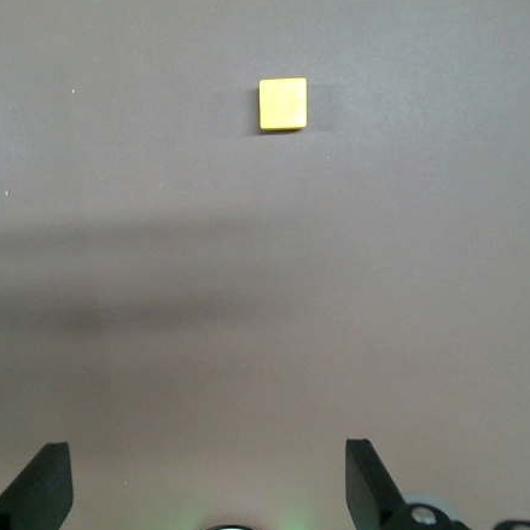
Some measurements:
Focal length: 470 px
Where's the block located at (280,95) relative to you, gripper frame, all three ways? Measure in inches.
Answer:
From the current fingertip position, the block located at (280,95) is reached by moving 2.3 inches right, 8.4 inches up and 14.1 inches forward.
